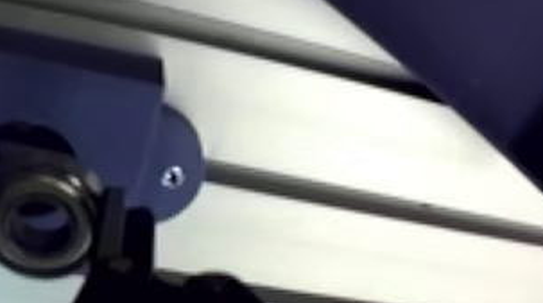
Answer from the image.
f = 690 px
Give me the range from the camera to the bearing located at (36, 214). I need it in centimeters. 17.2 centimeters.
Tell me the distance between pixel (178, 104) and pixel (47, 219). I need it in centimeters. 7.4 centimeters.
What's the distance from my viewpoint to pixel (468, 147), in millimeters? 261 millimeters.
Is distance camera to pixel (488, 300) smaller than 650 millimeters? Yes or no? Yes.
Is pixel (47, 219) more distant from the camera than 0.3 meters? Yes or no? No.
